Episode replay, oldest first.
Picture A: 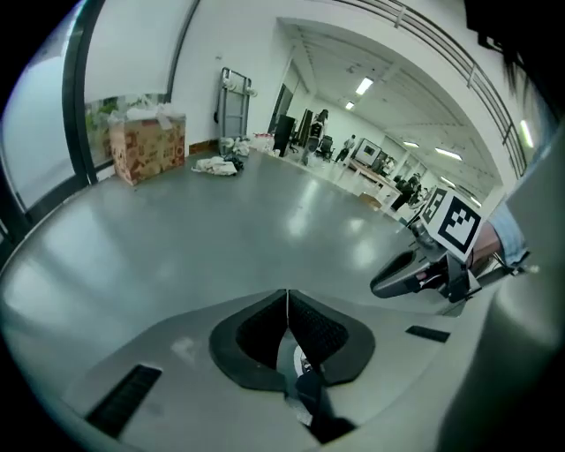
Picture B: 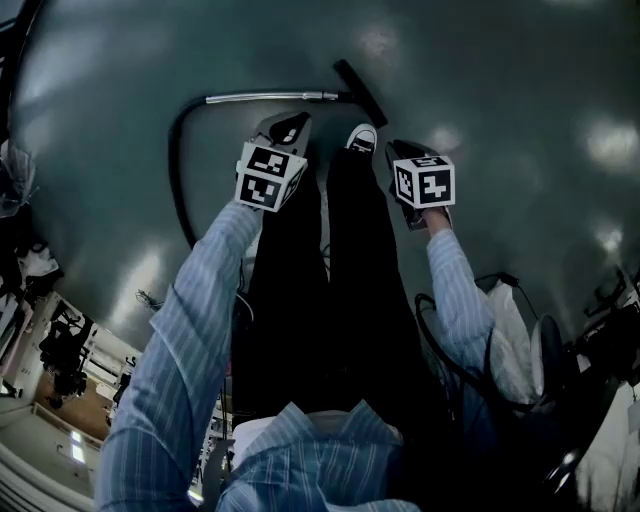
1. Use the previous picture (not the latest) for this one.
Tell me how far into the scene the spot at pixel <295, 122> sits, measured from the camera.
9.9 ft
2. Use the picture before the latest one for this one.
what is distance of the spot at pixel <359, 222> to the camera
4.7 ft
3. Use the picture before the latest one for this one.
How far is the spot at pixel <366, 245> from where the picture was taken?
3.6 ft
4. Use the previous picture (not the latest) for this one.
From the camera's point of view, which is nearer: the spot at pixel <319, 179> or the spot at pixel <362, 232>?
the spot at pixel <362, 232>
